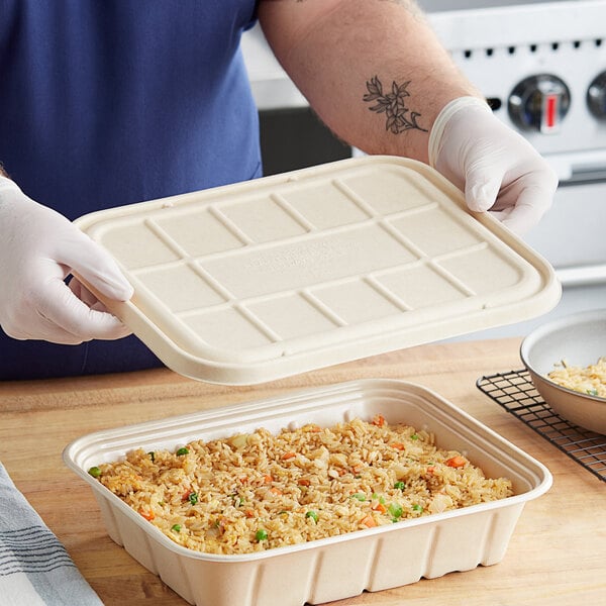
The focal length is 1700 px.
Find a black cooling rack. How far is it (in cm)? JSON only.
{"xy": [545, 419], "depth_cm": 151.8}
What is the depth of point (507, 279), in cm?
130.1
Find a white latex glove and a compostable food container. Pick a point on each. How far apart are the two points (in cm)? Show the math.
White latex glove: at (491, 164), depth: about 143.9 cm
Compostable food container: at (315, 270), depth: about 130.5 cm
Offset in the image plane: about 17.5 cm
Depth offset = 143.9 - 130.5 = 13.4 cm
Total distance = sqrt(offset in the image plane^2 + depth offset^2) = sqrt(17.5^2 + 13.4^2) = 22.0 cm
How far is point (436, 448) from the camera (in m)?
1.440
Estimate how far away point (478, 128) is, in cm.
148.8
